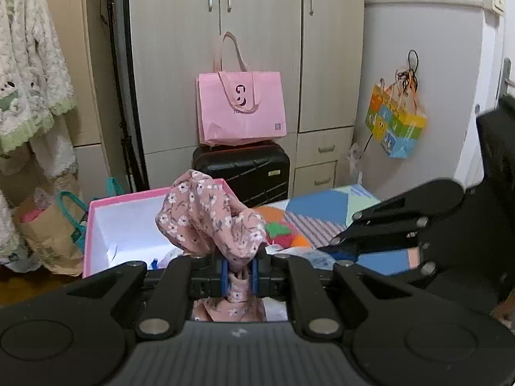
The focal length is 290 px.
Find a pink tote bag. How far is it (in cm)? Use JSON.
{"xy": [241, 108], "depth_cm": 103.9}
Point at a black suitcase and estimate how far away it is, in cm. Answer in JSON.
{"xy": [256, 171], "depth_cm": 104.8}
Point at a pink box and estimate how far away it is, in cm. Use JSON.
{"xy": [122, 232], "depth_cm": 41.8}
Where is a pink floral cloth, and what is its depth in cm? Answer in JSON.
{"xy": [198, 218], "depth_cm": 13.1}
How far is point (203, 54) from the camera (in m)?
1.017
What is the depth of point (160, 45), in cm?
95.1
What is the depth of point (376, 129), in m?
1.103
